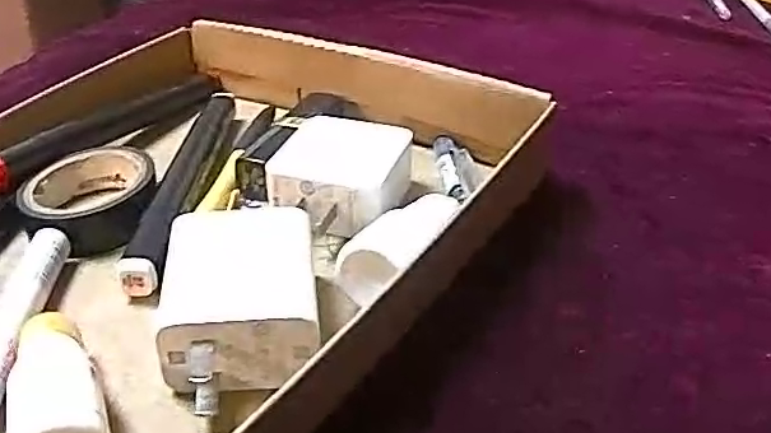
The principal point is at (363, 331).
Prompt: What are the coordinates, in mm, of the white charger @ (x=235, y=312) in a camera-centered frame with axes x forward, y left, z up?
Response: (215, 25, 0)

